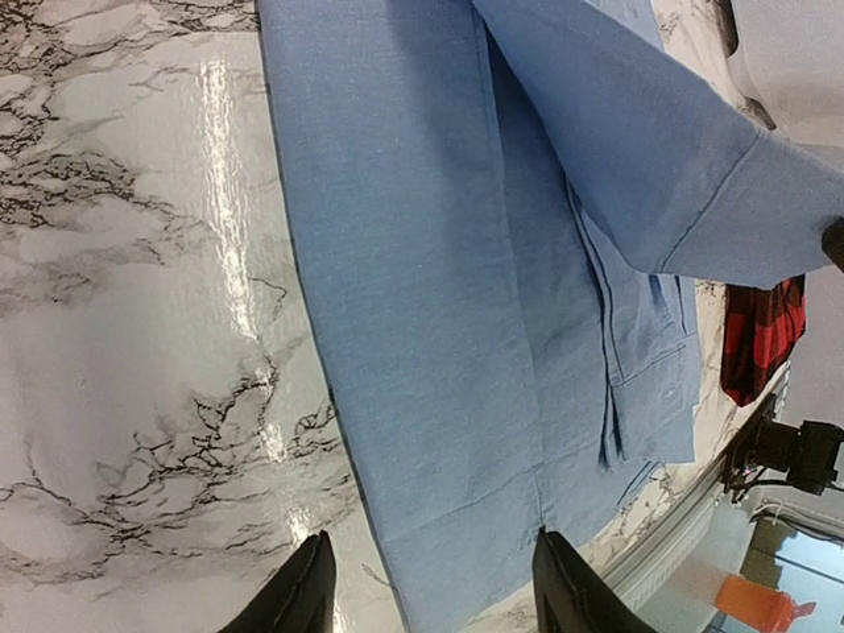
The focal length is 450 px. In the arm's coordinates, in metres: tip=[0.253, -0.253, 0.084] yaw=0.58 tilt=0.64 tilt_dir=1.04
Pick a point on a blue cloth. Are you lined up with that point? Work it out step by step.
Blue cloth: pixel (505, 170)
Where the gripper would land if lowered straight down: (320, 445)
Offset right in the image ≈ 0.085 m
Offset up in the image ≈ 0.103 m
Image right, in the arm's axes = (cos(yaw), sin(yaw)) = (cos(0.58), sin(0.58)) = (0.836, 0.548)
Image up, in the arm's axes = (-sin(yaw), cos(yaw)) = (-0.548, 0.836)
Move = offset right × image right + offset up × image up = 0.085 × (0.836, 0.548) + 0.103 × (-0.548, 0.836) = (0.015, 0.133) m
New position = tip + move = (0.253, -0.253) + (0.015, 0.133) = (0.268, -0.120) m
Distance to move = √(0.015² + 0.133²) = 0.134 m
Lined up (within 0.02 m)? 0.134 ≥ 0.02, so no
